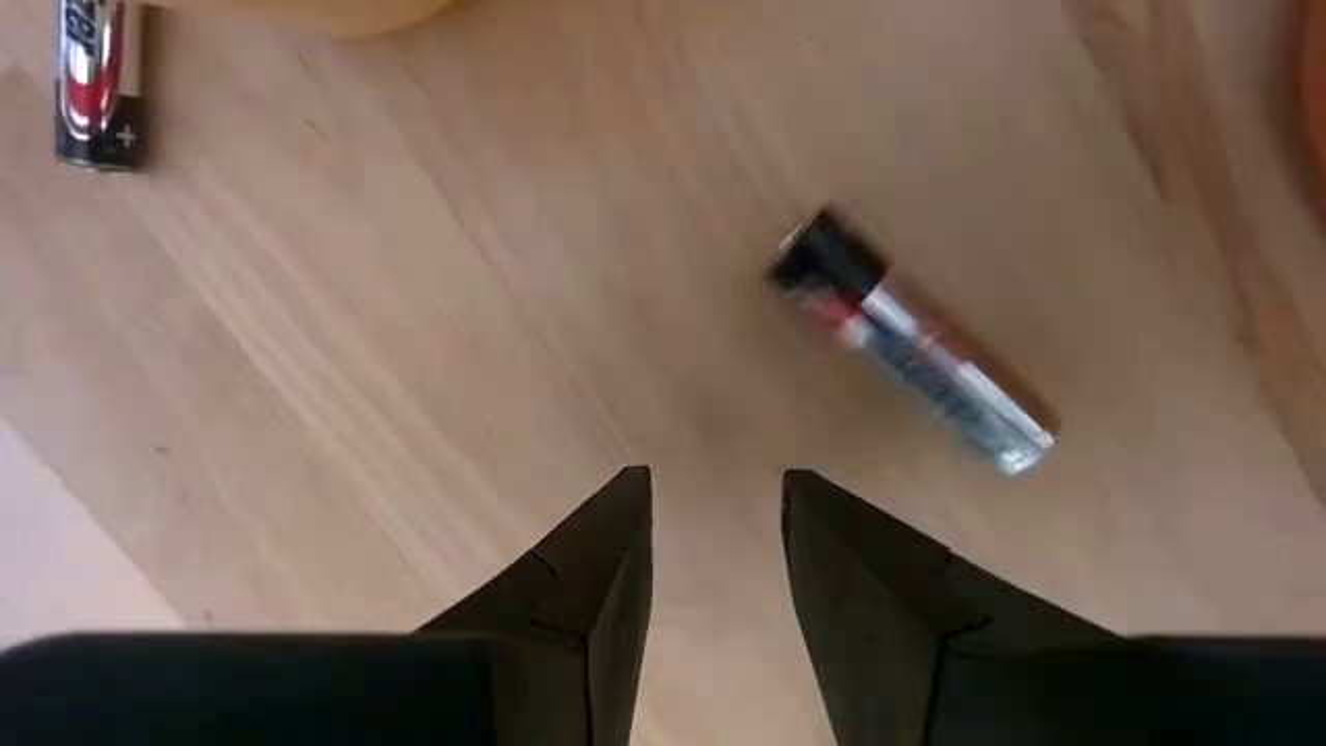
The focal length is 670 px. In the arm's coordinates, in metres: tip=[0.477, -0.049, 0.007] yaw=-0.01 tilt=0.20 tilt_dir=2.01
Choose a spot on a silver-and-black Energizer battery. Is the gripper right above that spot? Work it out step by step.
Silver-and-black Energizer battery: pixel (831, 272)
Where the gripper would land: (730, 482)
Error right in the picture: about 0.016 m
Error up in the picture: about 0.036 m
Picture right, in the arm's axes = (cos(yaw), sin(yaw)) = (cos(-0.01), sin(-0.01)) = (1.000, -0.010)
Picture up, in the arm's axes = (-sin(yaw), cos(yaw)) = (0.010, 1.000)
Move = error right * picture right + error up * picture up = 0.016 * (1.000, -0.010) + 0.036 * (0.010, 1.000) = (0.016, 0.036) m
Target = tip + move = (0.477, -0.049) + (0.016, 0.036) = (0.493, -0.013) m
Distance to move = sqrt(0.016^2 + 0.036^2) = 0.039 m
Lined up (within 0.02 m)? 0.039 >= 0.02, so no
